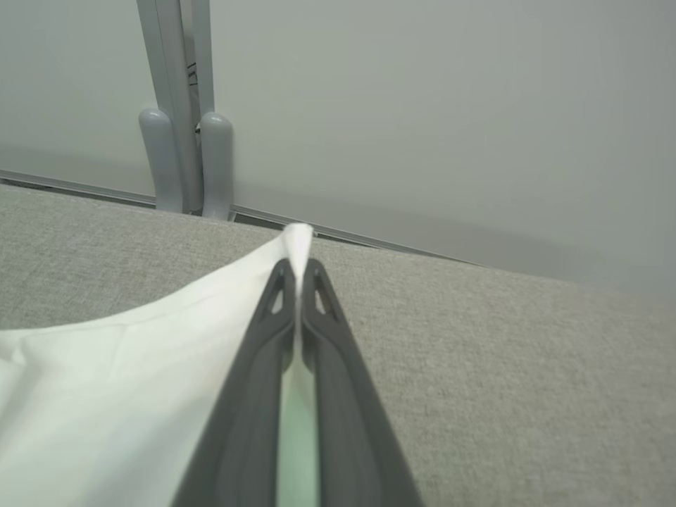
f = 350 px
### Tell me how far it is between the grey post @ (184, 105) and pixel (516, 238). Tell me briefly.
About 47.7 centimetres.

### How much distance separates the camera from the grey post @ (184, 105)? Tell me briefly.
It's roughly 38.3 centimetres from the lens.

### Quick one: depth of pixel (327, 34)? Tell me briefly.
Looks like 32.4 centimetres.

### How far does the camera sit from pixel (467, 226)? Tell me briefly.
50.7 centimetres or so.

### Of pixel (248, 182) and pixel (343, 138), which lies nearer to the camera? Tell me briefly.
That would be pixel (343, 138).

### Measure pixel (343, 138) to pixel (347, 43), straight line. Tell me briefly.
10.5 centimetres

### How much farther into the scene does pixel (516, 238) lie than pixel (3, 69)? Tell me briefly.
About 18.6 centimetres.

